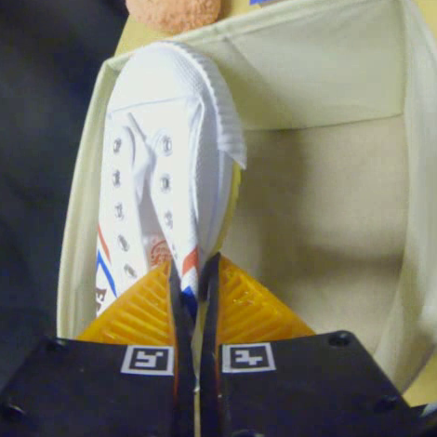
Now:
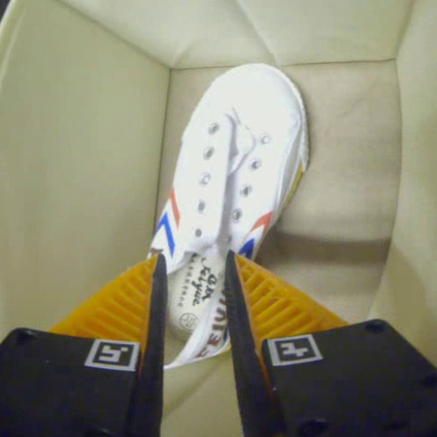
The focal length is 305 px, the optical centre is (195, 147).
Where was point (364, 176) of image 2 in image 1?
[381, 211]
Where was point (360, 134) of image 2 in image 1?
[375, 177]
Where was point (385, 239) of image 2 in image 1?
[402, 264]
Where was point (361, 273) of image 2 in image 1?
[383, 295]
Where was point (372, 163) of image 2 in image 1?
[386, 200]
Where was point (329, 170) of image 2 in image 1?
[351, 209]
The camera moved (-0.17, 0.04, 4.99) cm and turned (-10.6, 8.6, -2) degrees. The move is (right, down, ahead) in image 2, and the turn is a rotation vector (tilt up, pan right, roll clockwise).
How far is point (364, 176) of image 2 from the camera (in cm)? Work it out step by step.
In image 1: (381, 211)
Lens distortion: too large to triangulate
Depth by eye ≈ 18.5 cm
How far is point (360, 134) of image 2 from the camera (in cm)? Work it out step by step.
In image 1: (375, 177)
Lens distortion: too large to triangulate
Depth by eye ≈ 18.8 cm
